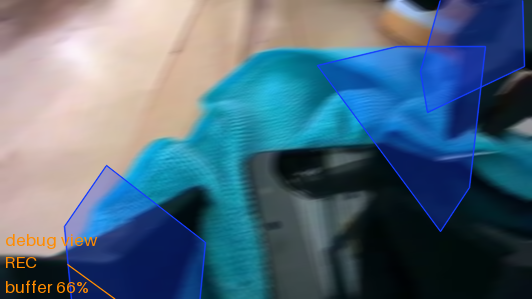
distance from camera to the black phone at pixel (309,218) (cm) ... 10
